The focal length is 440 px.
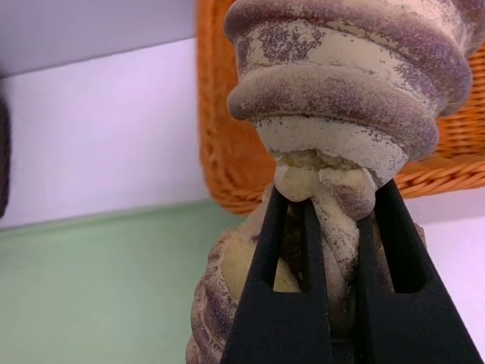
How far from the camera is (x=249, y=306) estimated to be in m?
0.072

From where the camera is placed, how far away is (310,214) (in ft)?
0.295

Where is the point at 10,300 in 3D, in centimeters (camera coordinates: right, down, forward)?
(-20.6, 10.6, 41.7)

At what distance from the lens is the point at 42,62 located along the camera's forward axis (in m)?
0.462

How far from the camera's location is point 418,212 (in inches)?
13.14

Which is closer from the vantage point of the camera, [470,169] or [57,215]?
[470,169]

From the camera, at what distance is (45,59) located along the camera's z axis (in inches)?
18.07

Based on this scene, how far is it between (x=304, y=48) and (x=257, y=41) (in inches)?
0.44

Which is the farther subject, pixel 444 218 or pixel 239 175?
pixel 444 218

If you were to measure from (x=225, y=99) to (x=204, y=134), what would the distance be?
3.4 cm

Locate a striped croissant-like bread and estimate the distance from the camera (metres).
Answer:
[352,63], 0.079 metres

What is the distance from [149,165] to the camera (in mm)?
415

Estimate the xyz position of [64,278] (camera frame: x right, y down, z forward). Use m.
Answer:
(-0.155, 0.085, 0.407)

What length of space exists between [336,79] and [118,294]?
35.3 cm

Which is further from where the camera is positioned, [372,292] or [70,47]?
[70,47]

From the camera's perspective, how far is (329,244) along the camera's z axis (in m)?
0.087

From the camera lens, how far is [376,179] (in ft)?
0.282

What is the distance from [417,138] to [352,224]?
0.021 metres
